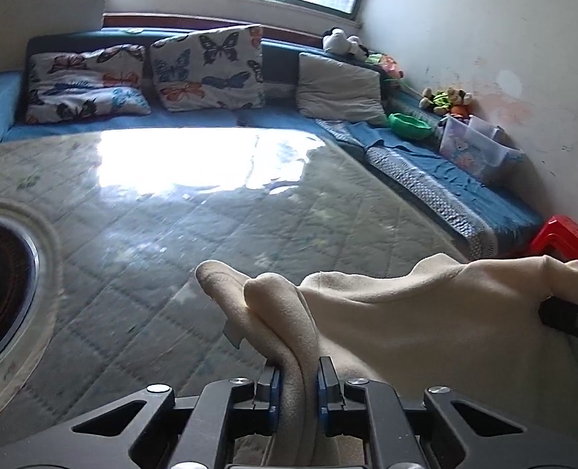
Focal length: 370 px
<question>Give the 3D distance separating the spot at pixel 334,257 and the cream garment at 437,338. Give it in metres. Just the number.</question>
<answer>0.20</answer>
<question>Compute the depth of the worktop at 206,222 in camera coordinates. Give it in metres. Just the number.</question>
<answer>0.38</answer>
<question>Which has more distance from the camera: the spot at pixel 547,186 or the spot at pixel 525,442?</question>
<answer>spot at pixel 547,186</answer>
